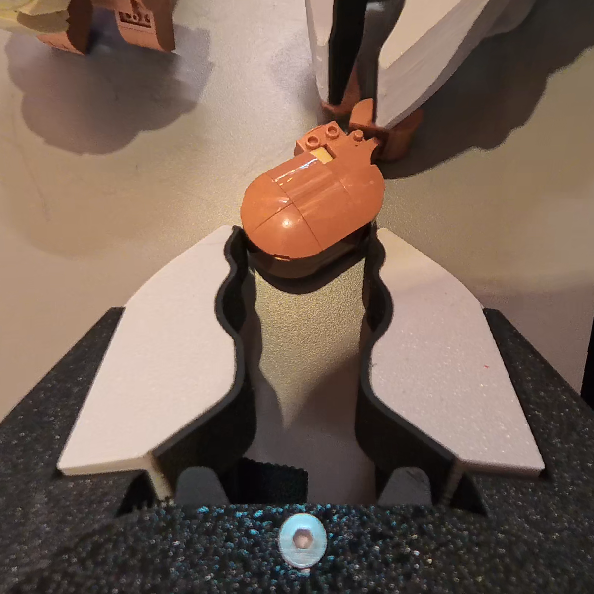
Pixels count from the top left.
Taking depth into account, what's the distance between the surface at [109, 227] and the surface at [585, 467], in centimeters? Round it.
15 centimeters
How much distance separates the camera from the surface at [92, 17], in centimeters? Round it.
16 centimeters
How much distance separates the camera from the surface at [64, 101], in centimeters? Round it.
16 centimeters
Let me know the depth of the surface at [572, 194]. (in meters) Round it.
0.15 meters
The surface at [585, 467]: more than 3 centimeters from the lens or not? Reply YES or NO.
YES
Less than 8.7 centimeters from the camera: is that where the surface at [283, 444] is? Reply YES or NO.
NO
